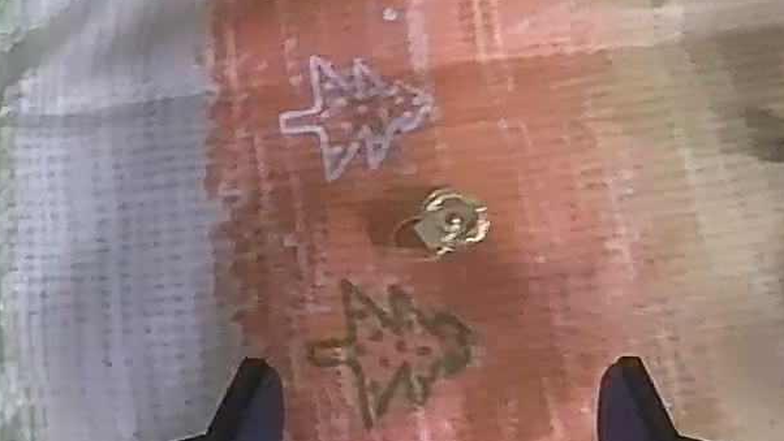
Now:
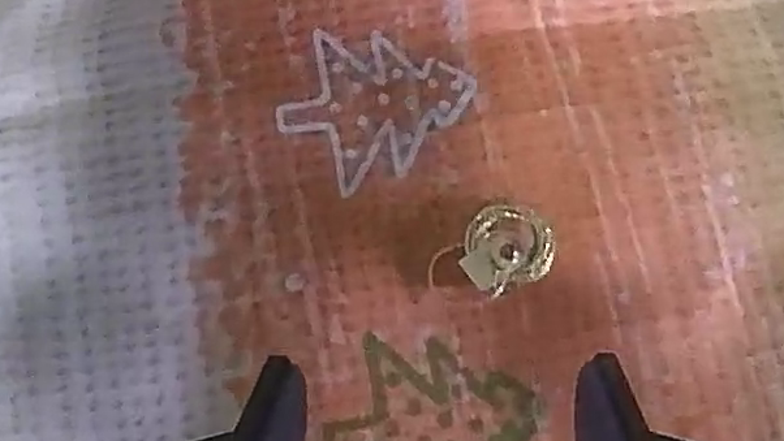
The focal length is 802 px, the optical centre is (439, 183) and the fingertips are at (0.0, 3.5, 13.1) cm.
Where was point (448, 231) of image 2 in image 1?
[407, 207]
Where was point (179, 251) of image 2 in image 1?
[202, 217]
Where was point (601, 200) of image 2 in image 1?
[524, 188]
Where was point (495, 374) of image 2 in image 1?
[440, 314]
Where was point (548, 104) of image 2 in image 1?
[486, 117]
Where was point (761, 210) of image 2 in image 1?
[651, 198]
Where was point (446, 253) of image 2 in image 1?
[405, 223]
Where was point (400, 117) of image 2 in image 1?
[374, 123]
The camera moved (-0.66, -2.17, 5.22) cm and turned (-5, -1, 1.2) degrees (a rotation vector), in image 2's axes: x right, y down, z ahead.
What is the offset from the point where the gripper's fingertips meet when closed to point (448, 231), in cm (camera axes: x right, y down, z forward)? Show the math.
Match in image 1: (407, 207)
Lens distortion: small
Without the rotation = (407, 207) rotated by (5, 1, -1.2) degrees = (421, 137)
Disparity in y = 137 − 231 = -94 px
Pixels from centre = 137 − 183 = -46 px
Depth = (focal length × move down − pixels from centre × move ahead) / disparity = (802 × (-2.17) − (-46) × 5.22) / (-94) = (-1740.34 − (-240.12)) / (-94) = -1500.22 / (-94) = 16.0 cm
Right of the camera = (x − centre x) × depth / focal length = (448 − 439) × 16.0 / 802 = 0.2 cm
Down from the camera = (y − centre y) × depth / focal length = (231 − 183) × 16.0 / 802 = 1.0 cm
Offset = (right, down, depth) − fingertips = (0.2, 1.0, 16.0) − (0.0, 3.5, 13.1) = (0.2, -2.5, 2.9) cm
Is that point where the fingertips would close? no
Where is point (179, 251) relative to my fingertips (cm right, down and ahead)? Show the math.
Match in image 1: (202, 217)
Lens distortion: small
Without the rotation = (202, 217) rotated by (5, 1, -1.2) degrees = (217, 152)
Disparity in y = 152 − 251 = -99 px
Pixels from centre = 152 − 183 = -31 px
Depth = (focal length × move down − pixels from centre × move ahead) / disparity = (802 × (-2.17) − (-31) × 5.22) / (-99) = (-1740.34 − (-161.82)) / (-99) = -1578.52 / (-99) = 15.9 cm
Right of the camera ≈ -5.4 cm
Down from the camera ≈ 1.4 cm
Offset = (right, down, depth) − fingertips = (-5.4, 1.4, 15.9) − (0.0, 3.5, 13.1) = (-5.4, -2.1, 2.8) cm
Is that point where the fingertips would close? no
